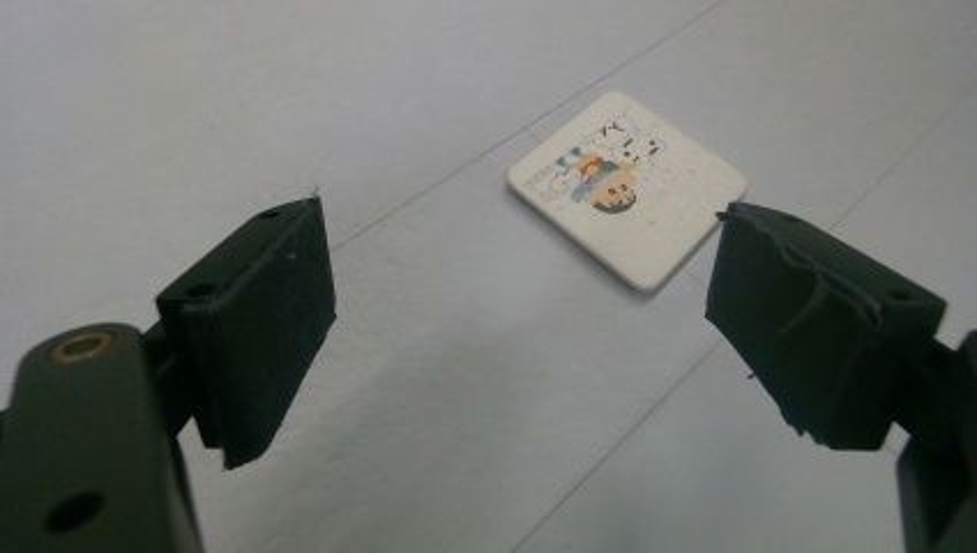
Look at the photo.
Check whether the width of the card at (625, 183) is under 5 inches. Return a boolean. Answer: True
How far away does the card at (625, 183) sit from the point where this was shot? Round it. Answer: 6 inches
